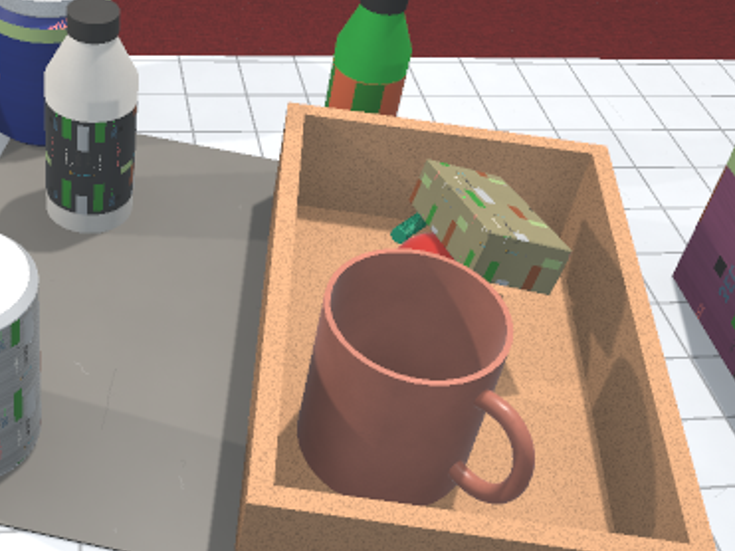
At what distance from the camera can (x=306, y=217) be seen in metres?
0.726

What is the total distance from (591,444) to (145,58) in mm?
440

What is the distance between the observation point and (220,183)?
0.740 meters

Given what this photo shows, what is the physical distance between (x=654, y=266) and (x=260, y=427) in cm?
35.6

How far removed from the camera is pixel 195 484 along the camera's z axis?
0.562m

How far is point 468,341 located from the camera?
1.929 feet

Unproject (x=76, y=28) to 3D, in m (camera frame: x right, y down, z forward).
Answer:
(-0.160, -0.136, 0.599)

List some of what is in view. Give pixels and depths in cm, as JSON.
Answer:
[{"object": "jar", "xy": [28, 26], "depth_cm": 66.6}, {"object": "mug", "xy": [395, 415], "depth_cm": 52.2}]

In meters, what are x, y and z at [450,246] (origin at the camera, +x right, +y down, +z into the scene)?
(0.044, -0.016, 0.614)

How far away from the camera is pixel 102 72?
613 millimetres

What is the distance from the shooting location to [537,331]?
2.250 ft

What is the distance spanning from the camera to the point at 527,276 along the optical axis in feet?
1.984

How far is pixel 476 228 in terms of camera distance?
1.951 feet
